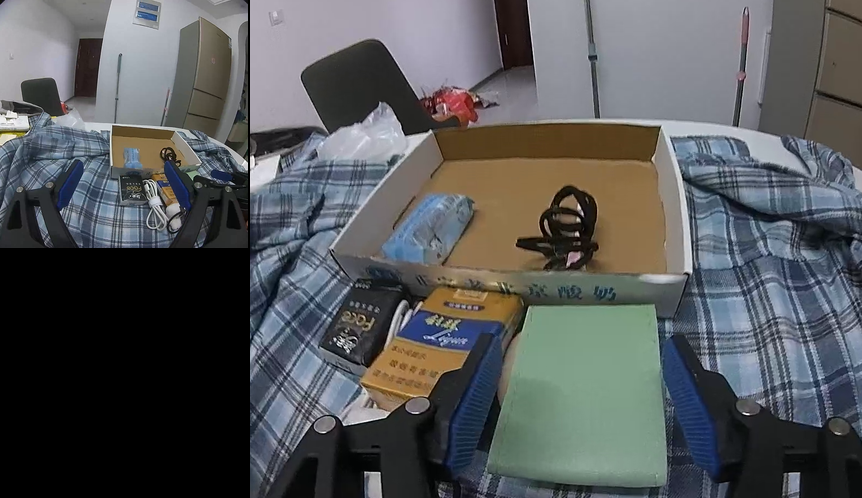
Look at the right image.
Q: What is the distance between the blue soft pack at pixel column 430, row 228 and the spot at column 430, row 104, measured point to point in m?
A: Just about 2.283 metres.
Q: If you measured from the camera, would the yellow-blue pack at pixel column 444, row 343 or the blue plaid shirt at pixel column 799, row 304 be closer?
A: the yellow-blue pack
Q: Of the blue soft pack at pixel column 430, row 228 and the green folded cloth at pixel column 586, row 391, which is a longer way from the camera?
A: I'd go with the blue soft pack.
Q: dist the blue plaid shirt at pixel column 799, row 304 to the spot at column 732, row 139 in m?
A: Looks like 0.242 metres.
Q: Checking: how far is the spot at column 424, row 34 from my camera right now in m?
A: Maybe 2.232 metres.
Q: Is the spot at column 390, row 141 nearer the camera than the spot at column 629, row 186, or is it the reverse?
A: Looks like the spot at column 629, row 186.
Q: Camera-to-spot at column 430, row 104 range in m?
A: Around 2.118 metres.
Q: Please verify whether the lens is less than 0.17 metres from the spot at column 732, row 139. Reply YES or NO.
A: NO
